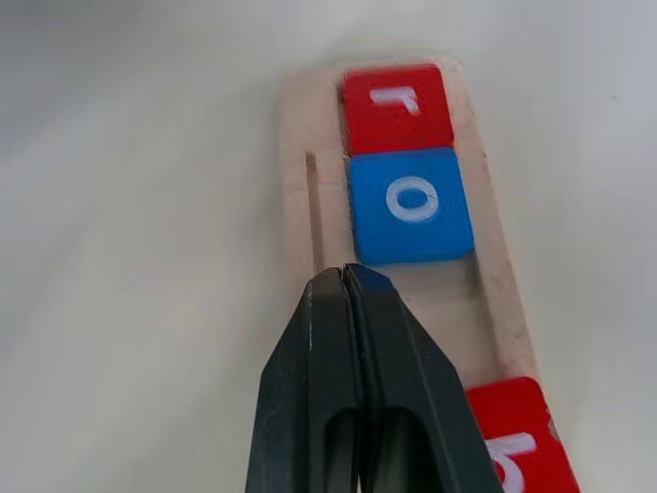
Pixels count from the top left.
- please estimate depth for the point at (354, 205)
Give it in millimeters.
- Approximately 108 millimeters.
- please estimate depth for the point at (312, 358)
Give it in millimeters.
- Approximately 62 millimeters.
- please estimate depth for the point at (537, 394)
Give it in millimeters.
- Approximately 89 millimeters.
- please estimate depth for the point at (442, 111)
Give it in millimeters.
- Approximately 116 millimeters.
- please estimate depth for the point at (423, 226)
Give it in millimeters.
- Approximately 104 millimeters.
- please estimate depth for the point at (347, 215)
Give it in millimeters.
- Approximately 111 millimeters.
